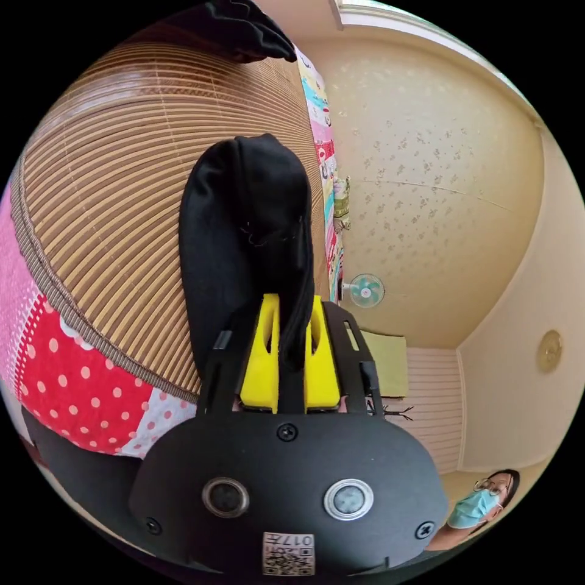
[request] Which of these is closer to the viewer: the small fan located at x=365, y=291 or the point at x=340, y=224?
[reply] The point at x=340, y=224 is nearer.
[request] Looking at this photo, is the point at x=176, y=418 farther from the camera than the point at x=439, y=273? True or false?
[reply] false
[request] So how far away from us is the point at x=376, y=336 in this picture?
[reply] I'd say 2.8 m.
[request] The point at x=400, y=209 or the point at x=423, y=326: which one is nearer the camera?
[reply] Looks like the point at x=400, y=209.
[request] camera to the point at x=431, y=186 distance pls
[reply] 1.1 m or so.
